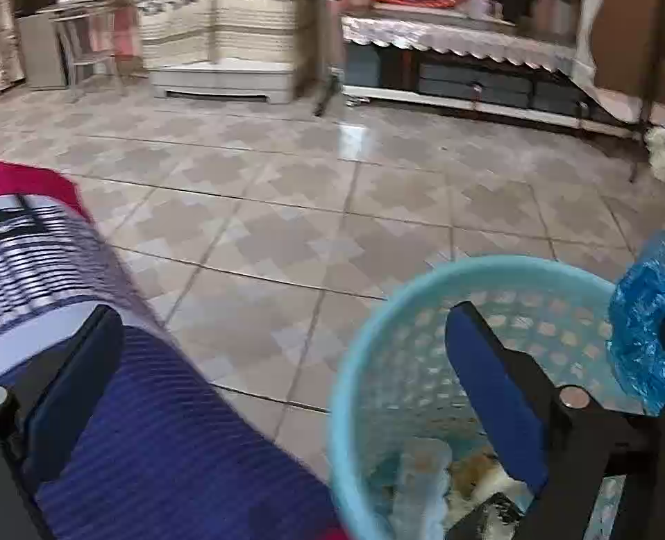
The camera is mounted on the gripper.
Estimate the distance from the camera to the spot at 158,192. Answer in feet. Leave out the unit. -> 4.0
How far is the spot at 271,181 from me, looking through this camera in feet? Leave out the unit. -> 4.3
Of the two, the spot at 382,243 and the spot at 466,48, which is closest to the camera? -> spot at 382,243
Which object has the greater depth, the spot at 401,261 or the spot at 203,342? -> spot at 401,261
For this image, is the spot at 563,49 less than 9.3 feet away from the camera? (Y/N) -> Y
